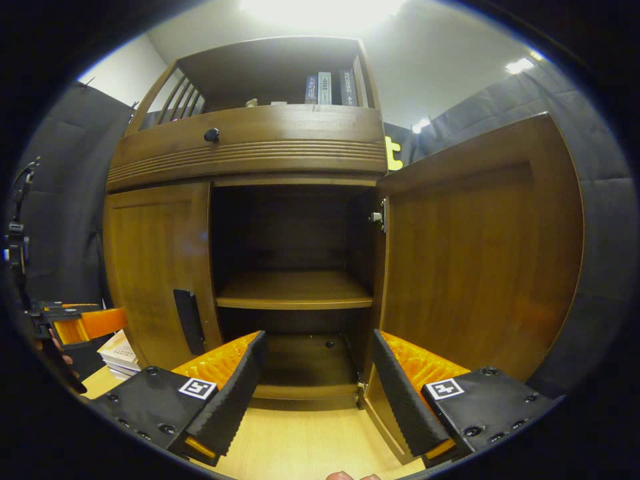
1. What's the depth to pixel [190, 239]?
~0.283 meters
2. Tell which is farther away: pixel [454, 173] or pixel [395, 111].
pixel [395, 111]
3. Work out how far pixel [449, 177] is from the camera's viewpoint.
~0.170 meters
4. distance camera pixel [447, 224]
~0.183 meters
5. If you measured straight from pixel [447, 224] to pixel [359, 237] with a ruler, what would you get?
~0.272 meters
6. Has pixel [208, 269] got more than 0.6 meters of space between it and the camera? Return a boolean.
false
